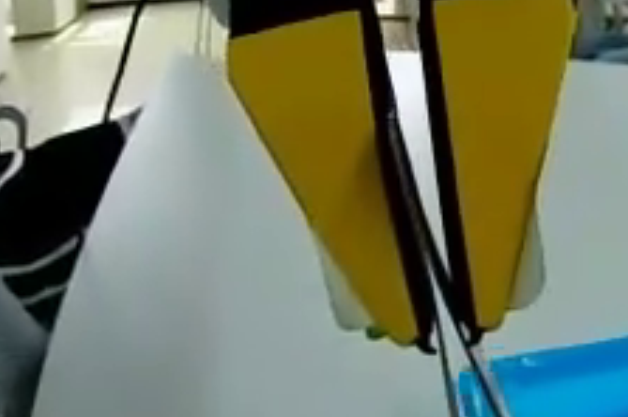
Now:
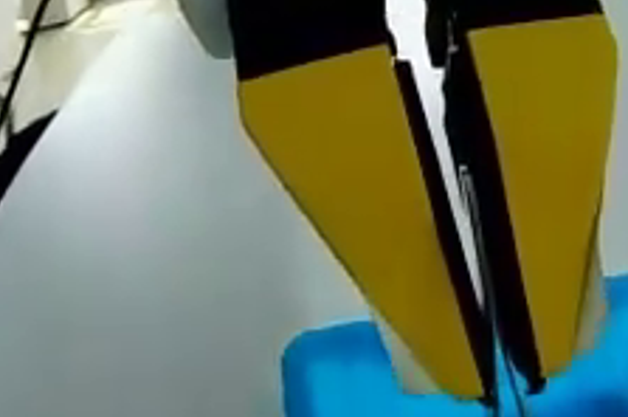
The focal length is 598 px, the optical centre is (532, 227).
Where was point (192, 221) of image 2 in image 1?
[293, 262]
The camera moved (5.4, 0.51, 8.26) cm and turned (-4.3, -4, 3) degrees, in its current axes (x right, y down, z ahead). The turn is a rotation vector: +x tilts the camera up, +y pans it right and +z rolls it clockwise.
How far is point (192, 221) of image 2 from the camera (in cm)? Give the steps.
Match in image 1: (293, 262)
Lens distortion: too large to triangulate
Depth by eye ≈ 27.4 cm
